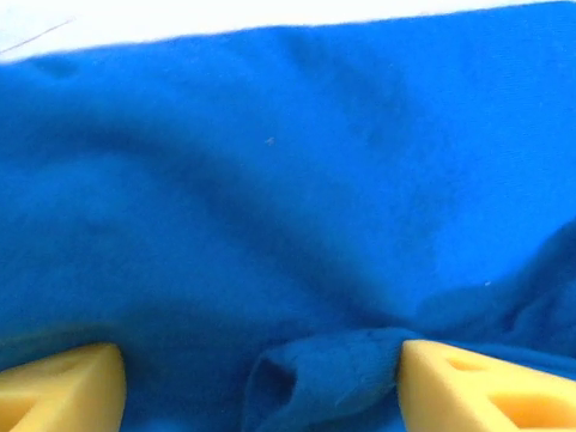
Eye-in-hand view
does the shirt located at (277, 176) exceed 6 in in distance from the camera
no
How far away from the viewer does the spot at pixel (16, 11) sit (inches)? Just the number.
3.6
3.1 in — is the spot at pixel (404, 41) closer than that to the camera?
no
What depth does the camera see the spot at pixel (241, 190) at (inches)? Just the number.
3.6
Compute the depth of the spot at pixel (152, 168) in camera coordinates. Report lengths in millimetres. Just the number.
86
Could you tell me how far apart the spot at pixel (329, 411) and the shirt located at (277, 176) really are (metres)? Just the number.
0.047
